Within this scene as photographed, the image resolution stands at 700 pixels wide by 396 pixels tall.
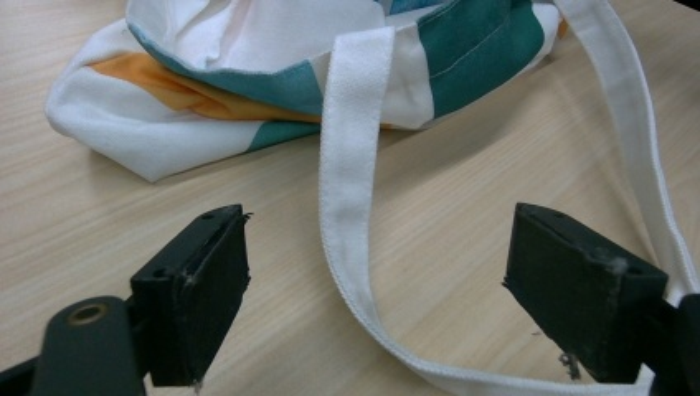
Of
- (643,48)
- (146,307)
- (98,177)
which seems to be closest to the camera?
(146,307)

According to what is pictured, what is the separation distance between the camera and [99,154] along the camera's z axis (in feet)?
0.577

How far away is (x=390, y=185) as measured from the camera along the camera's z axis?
191mm

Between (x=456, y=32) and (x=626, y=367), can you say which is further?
(x=456, y=32)

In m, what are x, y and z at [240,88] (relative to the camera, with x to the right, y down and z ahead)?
(-0.051, -0.051, 0.165)

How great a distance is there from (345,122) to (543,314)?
0.092 m

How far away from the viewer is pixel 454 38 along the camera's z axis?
17.0 cm

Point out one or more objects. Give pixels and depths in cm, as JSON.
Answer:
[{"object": "strap", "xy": [347, 205], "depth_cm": 14.0}]

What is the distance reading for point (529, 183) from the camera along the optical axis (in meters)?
0.207

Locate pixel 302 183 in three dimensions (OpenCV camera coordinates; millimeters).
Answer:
(-24, -7, 183)

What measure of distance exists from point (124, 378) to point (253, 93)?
14.0 cm

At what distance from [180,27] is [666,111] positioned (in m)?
0.359

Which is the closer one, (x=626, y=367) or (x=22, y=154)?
(x=626, y=367)

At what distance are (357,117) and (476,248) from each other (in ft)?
0.288

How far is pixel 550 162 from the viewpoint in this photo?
0.221 meters

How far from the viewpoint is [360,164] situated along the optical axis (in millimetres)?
141

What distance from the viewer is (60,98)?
15.8 centimetres

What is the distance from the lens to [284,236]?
0.163 metres
